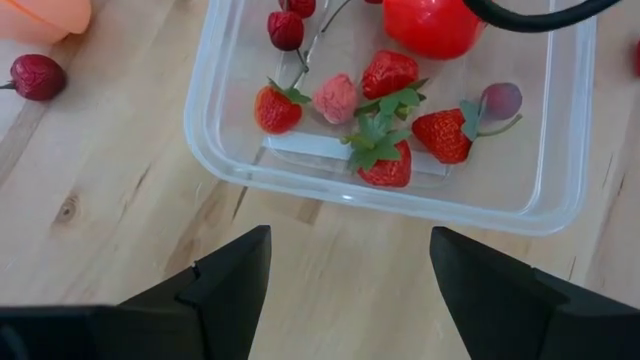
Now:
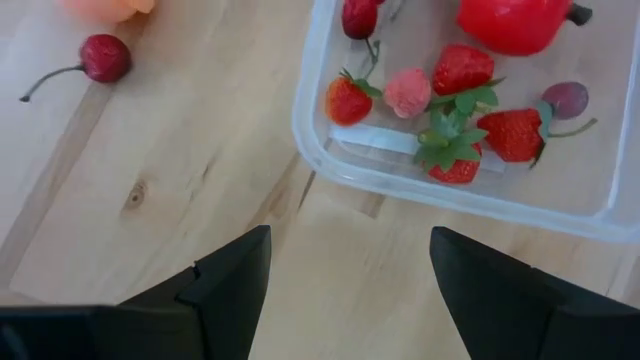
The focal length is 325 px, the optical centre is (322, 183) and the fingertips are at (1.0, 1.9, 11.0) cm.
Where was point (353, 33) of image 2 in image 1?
[280, 45]
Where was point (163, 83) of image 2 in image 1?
[97, 100]
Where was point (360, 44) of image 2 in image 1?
[292, 56]
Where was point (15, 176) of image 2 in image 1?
out of view
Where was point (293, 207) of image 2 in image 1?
[227, 216]
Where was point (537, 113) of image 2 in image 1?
[460, 112]
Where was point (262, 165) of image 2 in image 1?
[195, 176]
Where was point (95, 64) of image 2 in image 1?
[24, 82]
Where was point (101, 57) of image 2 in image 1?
[30, 75]
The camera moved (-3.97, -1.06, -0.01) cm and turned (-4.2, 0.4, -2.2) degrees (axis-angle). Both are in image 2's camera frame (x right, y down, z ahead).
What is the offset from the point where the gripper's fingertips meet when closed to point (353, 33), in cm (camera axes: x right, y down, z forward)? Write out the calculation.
Same point in image 1: (280, 45)
Lens distortion: small
Corrected for the turn = (280, 45) rotated by (4.2, -0.4, 2.2) degrees = (282, 14)
Parallax in x = 282 - 353 = -71 px
Pixels from centre = 282 - 322 = -40 px
Depth = (focal length × move right - pixels from centre × move ahead) / parallax = (325 × (-3.97) - (-40) × (-0.01)) / (-71) = (-1290.25 - 0.4) / (-71) = -1290.65 / (-71) = 18.2 cm
Right of the camera = (x - centre x) × depth / focal length = (353 - 322) × 18.2 / 325 = 1.7 cm
Down from the camera = (y - centre y) × depth / focal length = (33 - 183) × 18.2 / 325 = -8.4 cm
Offset = (right, down, depth) - fingertips = (1.7, -8.4, 18.2) - (1.0, 1.9, 11.0) = (0.7, -10.3, 7.2) cm
Between the fingers? no
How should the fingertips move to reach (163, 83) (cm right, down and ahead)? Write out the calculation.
Same point in image 1: (97, 100)
Lens distortion: small
Corrected for the turn = (97, 100) rotated by (4.2, -0.4, 2.2) degrees = (92, 65)
Parallax in x = 92 - 163 = -71 px
Pixels from centre = 92 - 322 = -230 px
Depth = (focal length × move right - pixels from centre × move ahead) / parallax = (325 × (-3.97) - (-230) × (-0.01)) / (-71) = (-1290.25 - 2.3) / (-71) = -1292.55 / (-71) = 18.2 cm
Right of the camera = (x - centre x) × depth / focal length = (163 - 322) × 18.2 / 325 = -8.9 cm
Down from the camera = (y - centre y) × depth / focal length = (83 - 183) × 18.2 / 325 = -5.6 cm
Offset = (right, down, depth) - fingertips = (-8.9, -5.6, 18.2) - (1.0, 1.9, 11.0) = (-9.9, -7.5, 7.2) cm
Between the fingers? no
